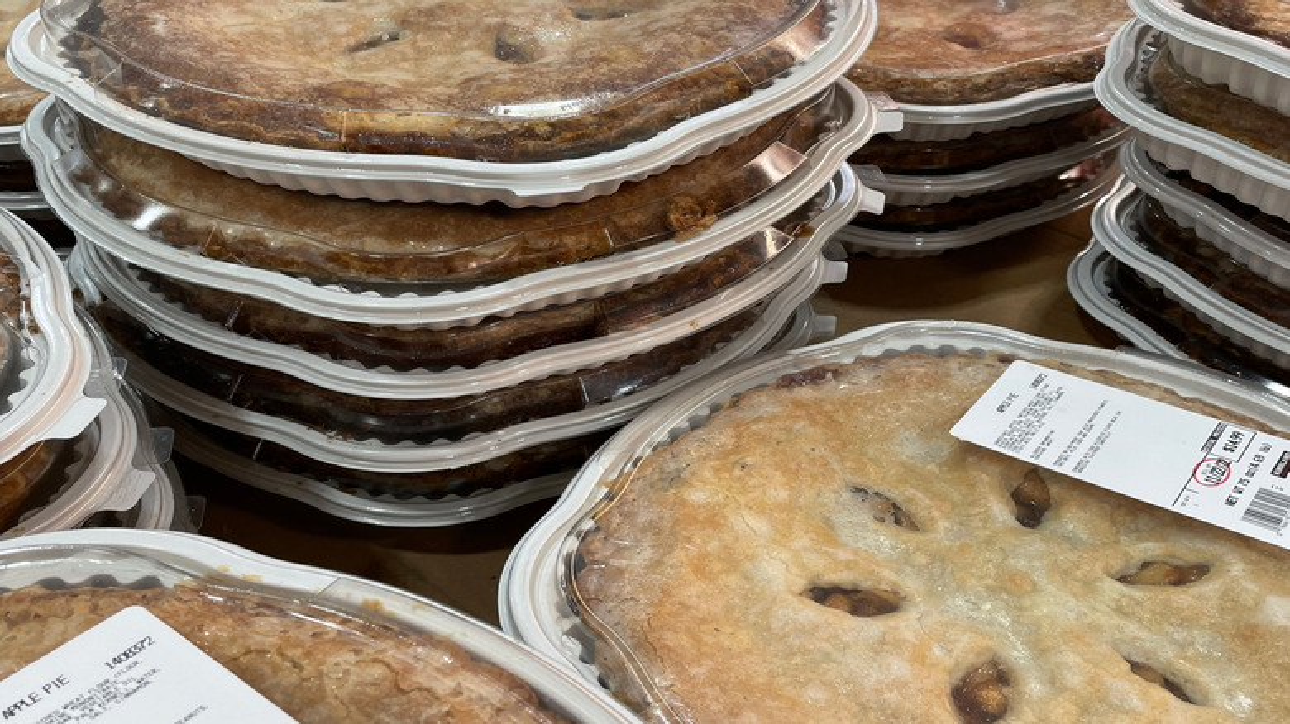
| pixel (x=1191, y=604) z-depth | 24 inches. |
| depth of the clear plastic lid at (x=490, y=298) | 26 inches. |
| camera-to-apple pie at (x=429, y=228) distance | 27 inches. |
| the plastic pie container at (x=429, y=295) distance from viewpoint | 26 inches. |
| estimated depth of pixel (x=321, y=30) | 29 inches. |
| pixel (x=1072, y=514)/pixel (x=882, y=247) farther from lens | Pixel (x=882, y=247). |
